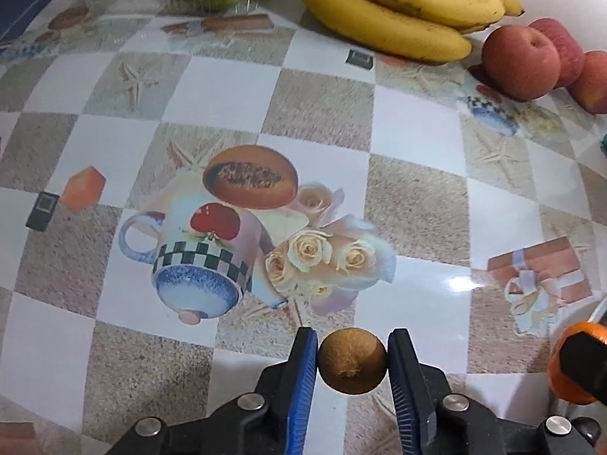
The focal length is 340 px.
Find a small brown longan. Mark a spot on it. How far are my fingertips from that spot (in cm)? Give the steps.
Where the fingertips would meet: pixel (347, 336), depth ≈ 13.1 cm
Small brown longan: pixel (352, 360), depth ≈ 11.6 cm
Forward = object depth − fingertip depth = 11.6 − 13.1 = -1.5 cm
Right of the fingertips ≈ 0.2 cm
Down from the fingertips ≈ 0.5 cm
Total distance = √(forward² + right² + down²) = √((-1.5)² + 0.2² + 0.5²) = 1.6 cm
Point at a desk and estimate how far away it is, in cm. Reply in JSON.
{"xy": [415, 145], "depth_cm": 21.3}
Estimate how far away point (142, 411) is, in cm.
12.8
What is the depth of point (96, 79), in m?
0.176
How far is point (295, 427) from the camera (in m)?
0.075
